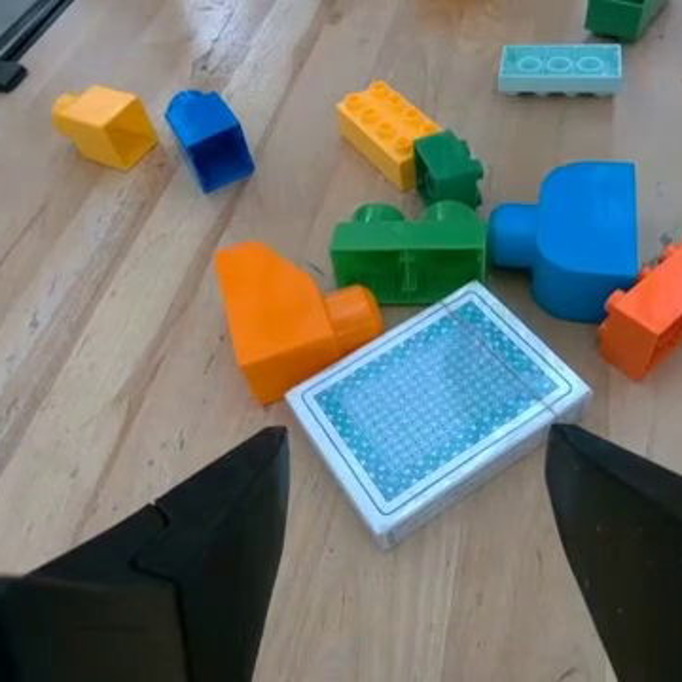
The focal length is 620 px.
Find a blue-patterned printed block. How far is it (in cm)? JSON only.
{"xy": [546, 69], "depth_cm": 33.3}
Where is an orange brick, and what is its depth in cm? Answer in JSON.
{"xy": [681, 292], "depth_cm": 21.8}
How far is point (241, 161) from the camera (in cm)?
33.1
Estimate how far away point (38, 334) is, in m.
0.291
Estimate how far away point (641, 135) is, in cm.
31.1
